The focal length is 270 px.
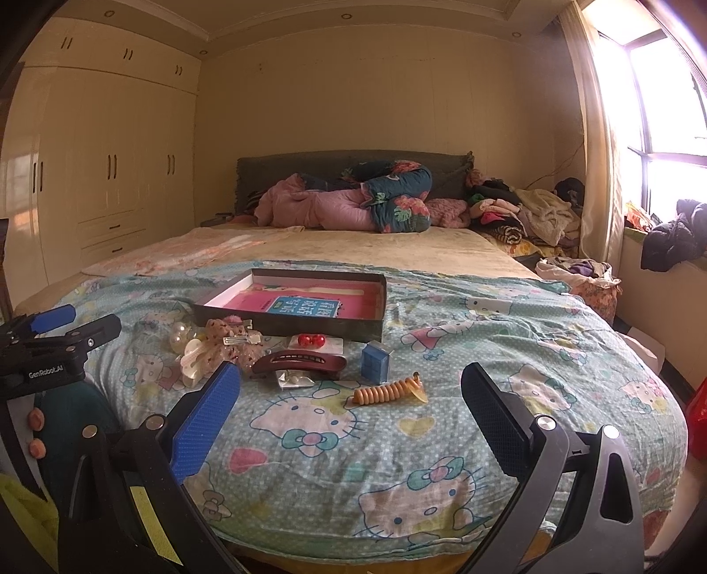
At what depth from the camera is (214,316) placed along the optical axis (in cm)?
38.0

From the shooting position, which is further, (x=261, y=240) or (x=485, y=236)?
(x=485, y=236)

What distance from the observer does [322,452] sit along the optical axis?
0.21 m

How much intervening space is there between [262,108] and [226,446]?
2986 mm

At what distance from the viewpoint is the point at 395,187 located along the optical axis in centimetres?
146.7

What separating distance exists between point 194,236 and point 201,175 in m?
1.72

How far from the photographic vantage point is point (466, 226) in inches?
71.42

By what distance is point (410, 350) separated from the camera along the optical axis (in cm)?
34.7

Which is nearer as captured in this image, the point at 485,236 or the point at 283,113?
the point at 485,236

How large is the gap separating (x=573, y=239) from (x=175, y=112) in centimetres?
383.5

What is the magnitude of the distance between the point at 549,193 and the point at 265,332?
221.4 centimetres

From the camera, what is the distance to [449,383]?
287 millimetres

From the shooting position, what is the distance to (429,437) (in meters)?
0.22

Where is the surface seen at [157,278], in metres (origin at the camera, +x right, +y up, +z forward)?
(-0.524, 0.029, 0.599)

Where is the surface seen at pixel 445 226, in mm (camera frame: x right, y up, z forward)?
(635, 426, 1729)

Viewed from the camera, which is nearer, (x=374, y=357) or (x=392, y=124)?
(x=374, y=357)

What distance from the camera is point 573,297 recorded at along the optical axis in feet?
1.74

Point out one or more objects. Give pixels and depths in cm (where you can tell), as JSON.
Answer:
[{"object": "orange spiral tie", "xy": [389, 392]}, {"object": "shallow dark tray", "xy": [309, 328], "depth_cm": 36.5}, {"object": "pink lace scrunchie", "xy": [229, 354]}, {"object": "small blue box", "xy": [376, 362], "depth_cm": 28.8}, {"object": "maroon barrette", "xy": [301, 364], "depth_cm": 28.9}]
